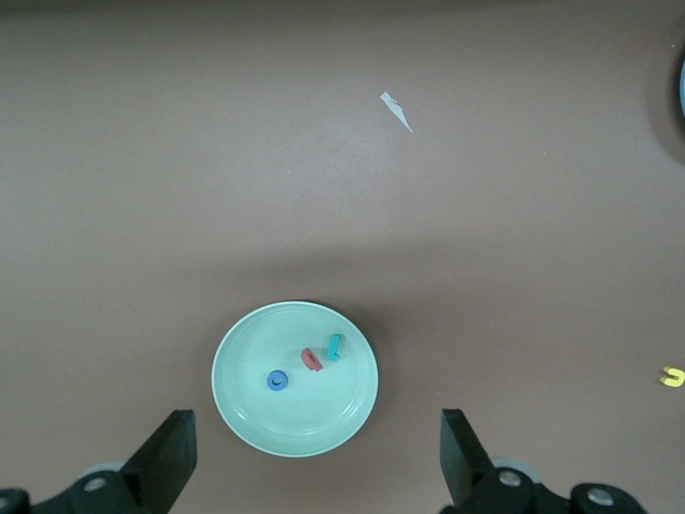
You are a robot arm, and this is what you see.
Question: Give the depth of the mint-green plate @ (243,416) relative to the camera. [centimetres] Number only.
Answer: 51.1

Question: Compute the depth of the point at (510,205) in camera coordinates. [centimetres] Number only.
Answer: 49.4

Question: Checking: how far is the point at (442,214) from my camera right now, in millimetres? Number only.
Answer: 494

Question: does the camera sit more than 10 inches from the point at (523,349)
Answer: yes

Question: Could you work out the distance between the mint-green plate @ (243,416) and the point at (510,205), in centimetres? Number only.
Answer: 41.4

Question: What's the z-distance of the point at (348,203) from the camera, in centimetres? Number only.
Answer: 48.9

